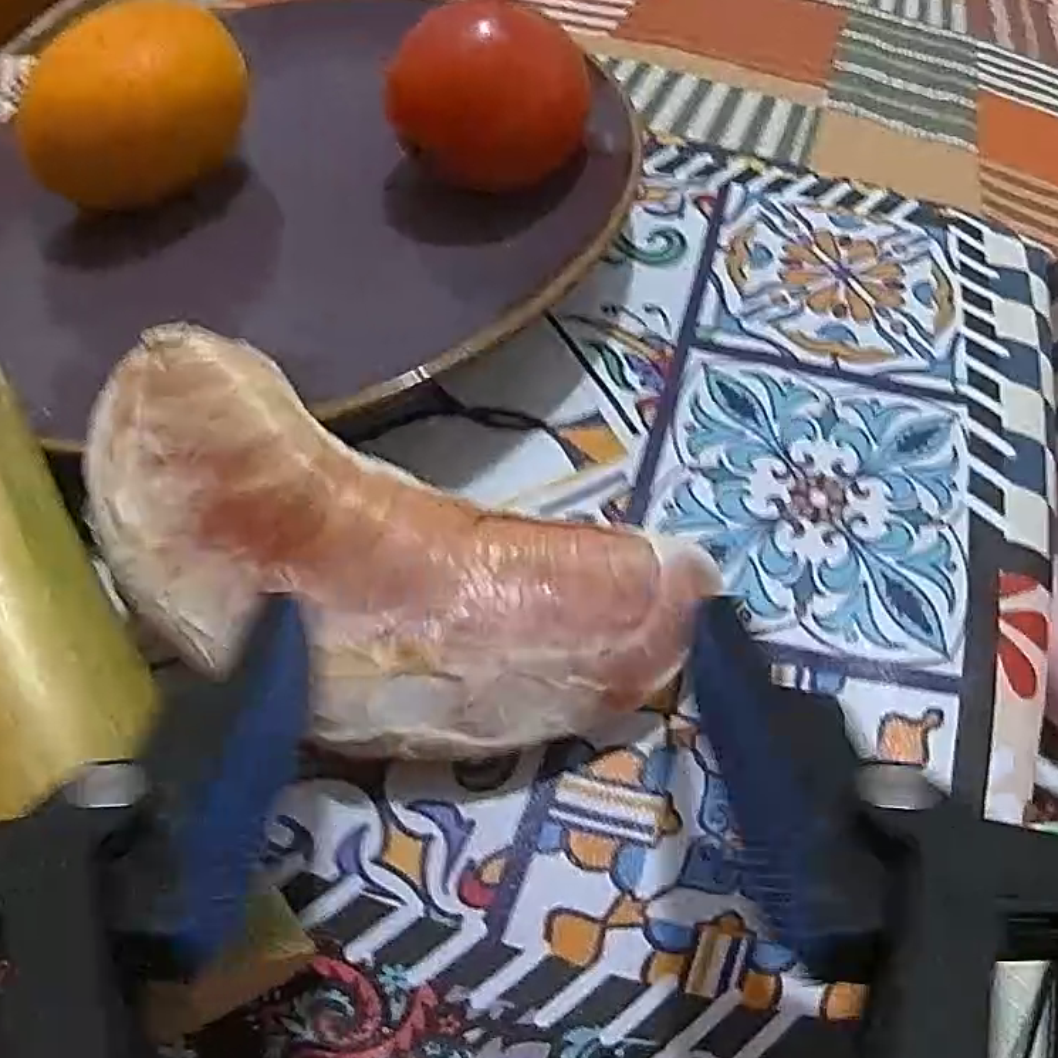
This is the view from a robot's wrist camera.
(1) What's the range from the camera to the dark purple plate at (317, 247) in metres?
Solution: 0.207 m
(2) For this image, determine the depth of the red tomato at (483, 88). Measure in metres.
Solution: 0.184 m
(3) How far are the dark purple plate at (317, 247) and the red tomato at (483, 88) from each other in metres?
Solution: 0.056 m
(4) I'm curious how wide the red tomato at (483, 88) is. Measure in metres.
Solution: 0.047 m
